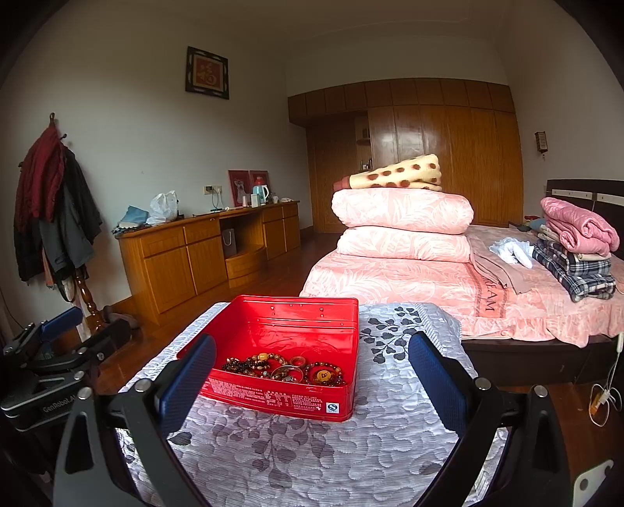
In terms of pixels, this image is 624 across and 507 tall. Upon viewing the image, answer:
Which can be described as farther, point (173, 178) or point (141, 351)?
point (173, 178)

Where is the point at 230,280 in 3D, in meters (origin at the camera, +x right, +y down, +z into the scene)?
(-0.736, 0.129, 2.070)

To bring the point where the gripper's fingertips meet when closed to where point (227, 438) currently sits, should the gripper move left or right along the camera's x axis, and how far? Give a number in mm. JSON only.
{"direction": "left", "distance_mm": 104}

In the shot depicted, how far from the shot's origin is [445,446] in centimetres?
17.9

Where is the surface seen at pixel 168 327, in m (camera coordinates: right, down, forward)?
(-1.007, 0.435, 1.428)

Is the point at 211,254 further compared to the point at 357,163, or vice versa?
the point at 357,163

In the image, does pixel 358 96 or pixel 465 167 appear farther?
pixel 358 96

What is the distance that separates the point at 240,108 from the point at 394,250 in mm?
2798

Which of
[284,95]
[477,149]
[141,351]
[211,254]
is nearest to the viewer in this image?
[141,351]

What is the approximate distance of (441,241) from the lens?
91.9 cm

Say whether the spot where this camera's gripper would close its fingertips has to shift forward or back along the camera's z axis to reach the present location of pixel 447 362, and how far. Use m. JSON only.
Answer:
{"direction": "back", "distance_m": 0.048}

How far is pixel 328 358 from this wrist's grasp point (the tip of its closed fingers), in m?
0.272

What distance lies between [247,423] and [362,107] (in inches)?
151.63

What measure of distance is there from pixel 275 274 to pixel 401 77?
334.7 cm

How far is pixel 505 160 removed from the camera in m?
2.283

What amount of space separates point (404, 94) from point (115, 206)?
12.321 ft

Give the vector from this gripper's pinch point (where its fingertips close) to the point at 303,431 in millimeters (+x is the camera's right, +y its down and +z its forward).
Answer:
(-12, 162, 109)

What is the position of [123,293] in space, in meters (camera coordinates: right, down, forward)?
(-1.545, 0.225, 1.501)

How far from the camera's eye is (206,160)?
2213mm

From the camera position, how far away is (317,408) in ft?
0.809

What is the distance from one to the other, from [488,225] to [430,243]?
106.21 inches

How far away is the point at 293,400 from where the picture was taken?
0.817ft

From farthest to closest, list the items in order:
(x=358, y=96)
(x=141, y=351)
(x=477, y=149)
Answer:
1. (x=358, y=96)
2. (x=477, y=149)
3. (x=141, y=351)

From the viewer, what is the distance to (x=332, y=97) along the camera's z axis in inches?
122.66

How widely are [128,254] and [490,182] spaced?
13.654ft

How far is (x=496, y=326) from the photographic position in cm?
66.9

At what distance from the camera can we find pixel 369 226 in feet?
3.463
